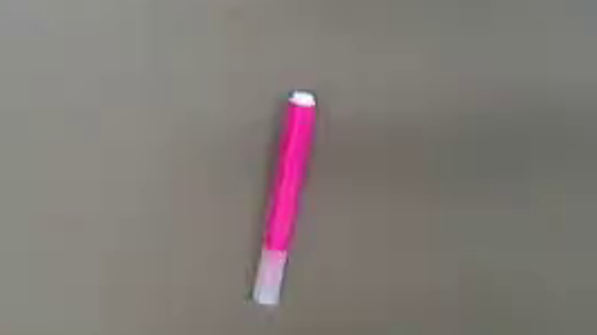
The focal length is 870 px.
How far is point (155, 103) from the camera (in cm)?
52.2
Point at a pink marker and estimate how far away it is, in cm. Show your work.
Position in the image: (287, 199)
Edge pixels: (264, 305), (304, 92)
Size in pixels = √((304 − 264)² + (305 − 92)²) = 217 px
Actual size ≈ 13.4 cm
Depth = focal length × actual size / size in pixels = 870 × 13.4 / 217 = 53.7 cm
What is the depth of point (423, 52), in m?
0.52
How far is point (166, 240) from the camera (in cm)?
53.5
